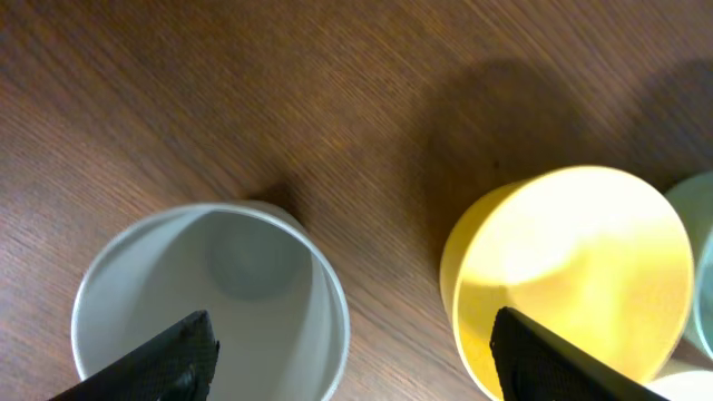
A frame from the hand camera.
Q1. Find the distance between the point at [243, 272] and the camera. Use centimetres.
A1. around 18.5 centimetres

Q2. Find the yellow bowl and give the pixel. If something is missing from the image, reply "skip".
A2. [580, 256]

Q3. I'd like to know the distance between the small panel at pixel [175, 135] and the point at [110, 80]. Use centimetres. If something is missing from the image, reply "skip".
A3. skip

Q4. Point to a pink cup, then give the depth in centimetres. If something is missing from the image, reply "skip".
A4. skip

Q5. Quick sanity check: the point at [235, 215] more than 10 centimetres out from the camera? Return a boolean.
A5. true

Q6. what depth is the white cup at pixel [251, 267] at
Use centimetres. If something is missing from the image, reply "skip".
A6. around 18.6 centimetres

